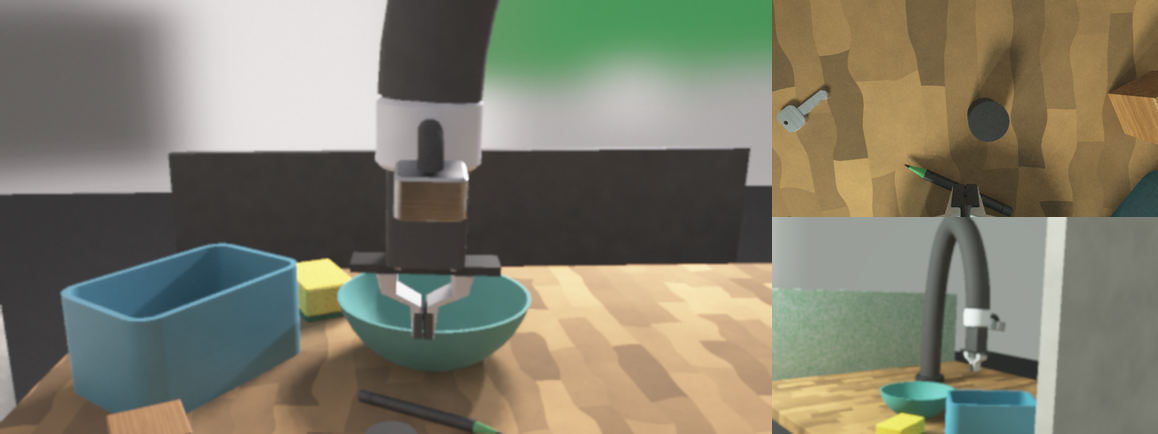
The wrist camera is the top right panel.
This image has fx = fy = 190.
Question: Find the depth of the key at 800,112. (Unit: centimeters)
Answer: Maybe 17.9 centimeters.

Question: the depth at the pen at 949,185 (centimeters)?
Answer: Its depth is about 18.5 centimeters.

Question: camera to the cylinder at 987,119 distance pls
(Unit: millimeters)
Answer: About 152 millimeters.

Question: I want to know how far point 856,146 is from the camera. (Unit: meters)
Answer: Roughly 0.188 meters from the viewpoint.

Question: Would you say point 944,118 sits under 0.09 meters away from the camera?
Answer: no

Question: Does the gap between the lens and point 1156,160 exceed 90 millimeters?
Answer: yes

